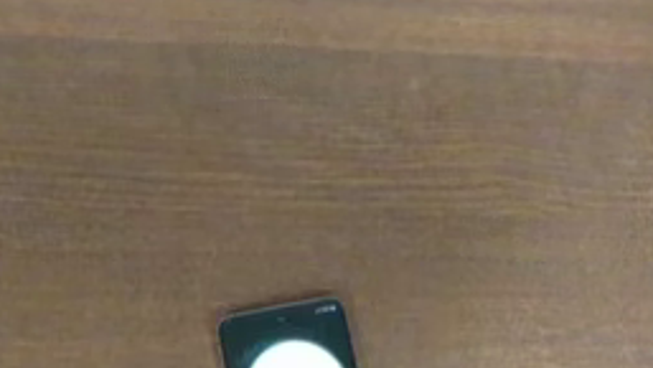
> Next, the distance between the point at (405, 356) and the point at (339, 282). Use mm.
56 mm
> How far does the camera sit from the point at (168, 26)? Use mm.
499 mm
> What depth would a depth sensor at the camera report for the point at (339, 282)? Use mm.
469 mm
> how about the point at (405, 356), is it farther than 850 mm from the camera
nope
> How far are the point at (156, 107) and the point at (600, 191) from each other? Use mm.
280 mm
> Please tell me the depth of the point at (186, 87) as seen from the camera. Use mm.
489 mm
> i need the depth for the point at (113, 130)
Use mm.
470 mm
